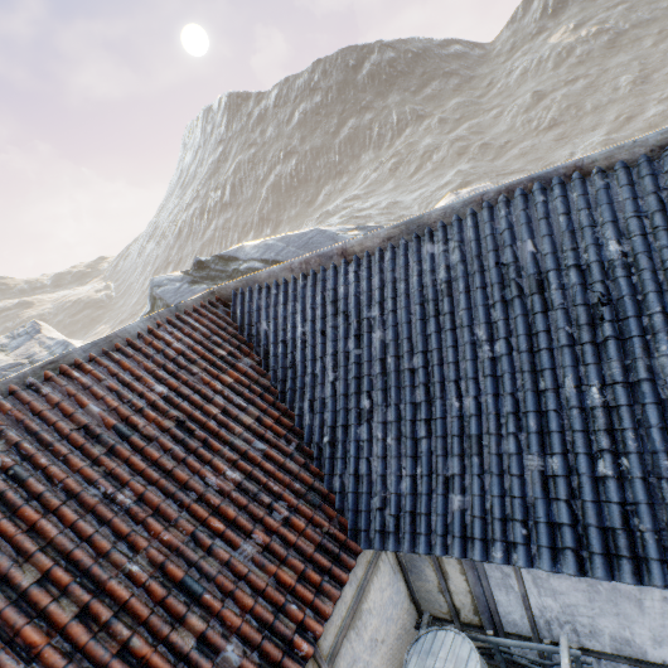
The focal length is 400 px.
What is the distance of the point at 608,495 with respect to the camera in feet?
11.0

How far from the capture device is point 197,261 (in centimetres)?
2337

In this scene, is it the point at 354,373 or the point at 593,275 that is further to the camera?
the point at 354,373

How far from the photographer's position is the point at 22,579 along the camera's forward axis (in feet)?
10.5

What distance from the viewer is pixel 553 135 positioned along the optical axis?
5147 cm

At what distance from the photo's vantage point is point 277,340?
6230 mm

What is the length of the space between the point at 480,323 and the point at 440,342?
1.63ft

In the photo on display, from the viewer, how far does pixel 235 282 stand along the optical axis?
23.0ft

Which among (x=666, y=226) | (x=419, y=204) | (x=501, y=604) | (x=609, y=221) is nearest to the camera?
(x=666, y=226)

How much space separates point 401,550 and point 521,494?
1398 millimetres

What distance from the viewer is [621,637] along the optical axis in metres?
4.43

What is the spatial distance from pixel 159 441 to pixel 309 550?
6.82 feet

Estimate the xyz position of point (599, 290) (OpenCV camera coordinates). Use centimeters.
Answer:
(255, -41, 385)

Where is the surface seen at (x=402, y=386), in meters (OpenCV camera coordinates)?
(0.83, 0.63, 4.80)

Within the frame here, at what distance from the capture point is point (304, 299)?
20.1ft

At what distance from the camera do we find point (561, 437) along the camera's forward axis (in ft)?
12.1

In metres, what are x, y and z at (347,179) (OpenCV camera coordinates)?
(2.64, -30.08, 79.97)

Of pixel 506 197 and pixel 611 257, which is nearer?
pixel 611 257

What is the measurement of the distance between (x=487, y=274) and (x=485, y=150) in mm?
60251

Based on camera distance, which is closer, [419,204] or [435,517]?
[435,517]

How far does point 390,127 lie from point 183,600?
89299 millimetres

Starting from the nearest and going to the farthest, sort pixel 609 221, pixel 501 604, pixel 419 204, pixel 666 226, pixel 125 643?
pixel 125 643
pixel 666 226
pixel 609 221
pixel 501 604
pixel 419 204

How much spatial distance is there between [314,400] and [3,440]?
134 inches
